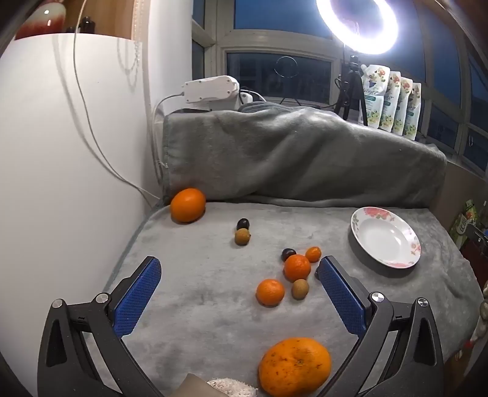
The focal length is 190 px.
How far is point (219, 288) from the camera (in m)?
0.244
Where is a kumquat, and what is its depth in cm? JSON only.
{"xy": [313, 254], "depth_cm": 27.6}
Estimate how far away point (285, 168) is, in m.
0.372
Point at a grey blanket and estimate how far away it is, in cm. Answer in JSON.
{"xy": [198, 305], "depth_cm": 21.8}
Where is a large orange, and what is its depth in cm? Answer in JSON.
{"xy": [187, 204], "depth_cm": 35.1}
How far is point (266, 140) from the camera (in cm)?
34.2
